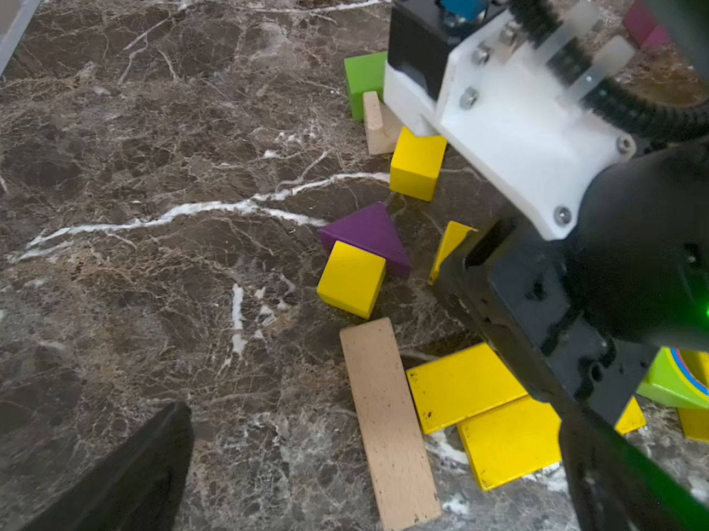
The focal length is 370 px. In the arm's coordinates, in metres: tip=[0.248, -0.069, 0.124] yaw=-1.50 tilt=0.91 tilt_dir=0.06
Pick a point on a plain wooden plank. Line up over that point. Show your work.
Plain wooden plank: pixel (388, 422)
Spot straight below the gripper: (373, 410)
Offset right in the image ≈ 0.007 m
Offset up in the image ≈ -0.005 m
Image right, in the arm's axes = (cos(yaw), sin(yaw)) = (cos(-1.50), sin(-1.50)) = (0.071, -0.997)
Image up, in the arm's axes = (-sin(yaw), cos(yaw)) = (0.997, 0.071)
Move = offset right · image right + offset up · image up = 0.007 · (0.071, -0.997) + (-0.005) · (0.997, 0.071) = (-0.004, -0.007) m
Goal = tip + move = (0.248, -0.069) + (-0.004, -0.007) = (0.244, -0.076) m
Distance to move = √((-0.004)² + (-0.007)²) = 0.008 m
Lined up already (within 0.02 m)? 0.008 < 0.02, so yes
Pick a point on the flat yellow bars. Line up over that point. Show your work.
Flat yellow bars: pixel (506, 433)
Spot straight below the gripper: (373, 410)
Offset right in the image ≈ 0.066 m
Offset up in the image ≈ -0.010 m
Image right, in the arm's axes = (cos(yaw), sin(yaw)) = (cos(-1.50), sin(-1.50)) = (0.071, -0.997)
Image up, in the arm's axes = (-sin(yaw), cos(yaw)) = (0.997, 0.071)
Move = offset right · image right + offset up · image up = 0.066 · (0.071, -0.997) + (-0.010) · (0.997, 0.071) = (-0.005, -0.067) m
Goal = tip + move = (0.248, -0.069) + (-0.005, -0.067) = (0.243, -0.136) m
Distance to move = √((-0.005)² + (-0.067)²) = 0.067 m
Lined up already (within 0.02 m)? 0.067 ≥ 0.02, so no
